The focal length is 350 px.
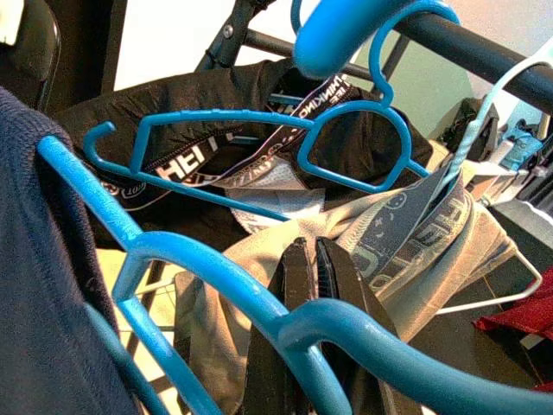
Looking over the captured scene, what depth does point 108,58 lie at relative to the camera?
0.825 meters

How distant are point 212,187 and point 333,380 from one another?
0.272 meters

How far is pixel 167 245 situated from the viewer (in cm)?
8.0

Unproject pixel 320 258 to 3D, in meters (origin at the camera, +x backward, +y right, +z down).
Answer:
(-0.093, 0.011, 0.015)

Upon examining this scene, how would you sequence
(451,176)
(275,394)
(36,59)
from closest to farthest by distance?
(275,394), (451,176), (36,59)

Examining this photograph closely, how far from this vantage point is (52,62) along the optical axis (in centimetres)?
66.6

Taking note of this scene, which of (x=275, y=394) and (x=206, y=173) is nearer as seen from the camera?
(x=275, y=394)

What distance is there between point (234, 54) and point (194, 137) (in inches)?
3.59

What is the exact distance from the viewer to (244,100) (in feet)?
0.928

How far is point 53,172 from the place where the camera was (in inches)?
3.97

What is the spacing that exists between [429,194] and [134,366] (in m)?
0.138

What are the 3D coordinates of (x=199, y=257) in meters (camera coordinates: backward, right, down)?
(-0.074, -0.017, 0.011)

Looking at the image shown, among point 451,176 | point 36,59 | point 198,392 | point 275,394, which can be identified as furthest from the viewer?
point 36,59

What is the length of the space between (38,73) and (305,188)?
618mm

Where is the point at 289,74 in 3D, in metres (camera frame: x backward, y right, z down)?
(-0.302, 0.011, -0.112)

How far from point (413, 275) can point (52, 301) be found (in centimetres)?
13.8

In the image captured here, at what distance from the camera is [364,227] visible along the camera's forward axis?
0.521ft

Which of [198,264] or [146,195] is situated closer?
[198,264]

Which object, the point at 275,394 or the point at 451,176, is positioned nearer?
the point at 275,394

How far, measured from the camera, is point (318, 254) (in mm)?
96

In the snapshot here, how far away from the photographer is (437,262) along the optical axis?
6.14 inches

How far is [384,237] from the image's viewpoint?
155mm

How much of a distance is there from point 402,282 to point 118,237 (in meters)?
0.121
